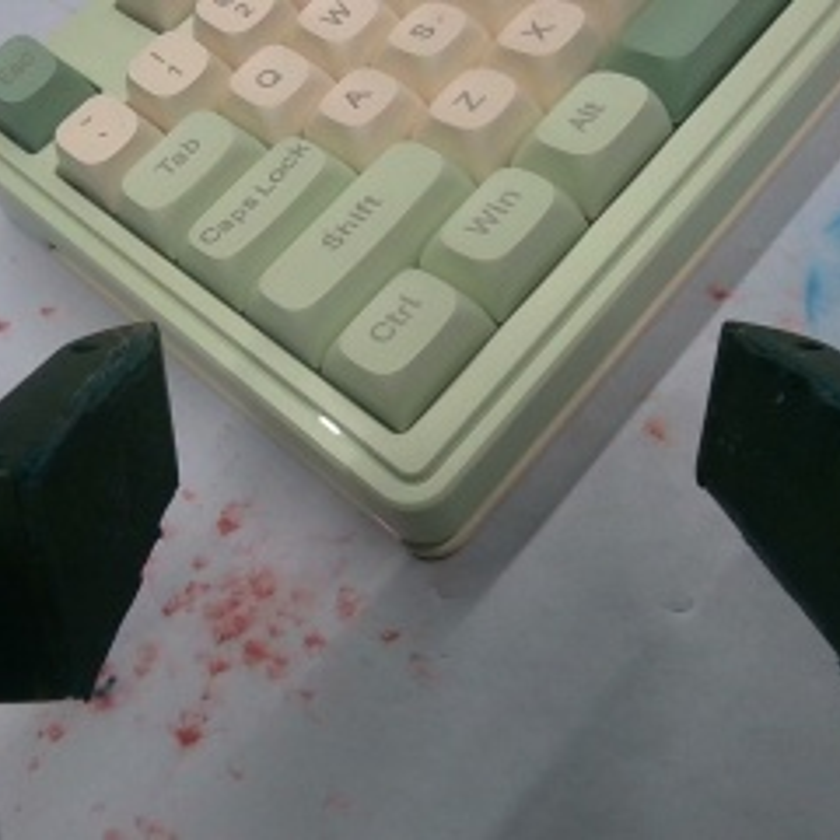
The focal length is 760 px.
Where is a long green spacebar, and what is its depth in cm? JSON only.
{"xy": [684, 43], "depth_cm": 12.3}
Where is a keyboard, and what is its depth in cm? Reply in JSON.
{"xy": [407, 194], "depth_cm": 12.3}
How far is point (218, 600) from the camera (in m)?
0.13
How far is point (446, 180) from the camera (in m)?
0.12
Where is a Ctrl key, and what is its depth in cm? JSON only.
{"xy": [418, 334], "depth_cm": 11.2}
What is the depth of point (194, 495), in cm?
14.2
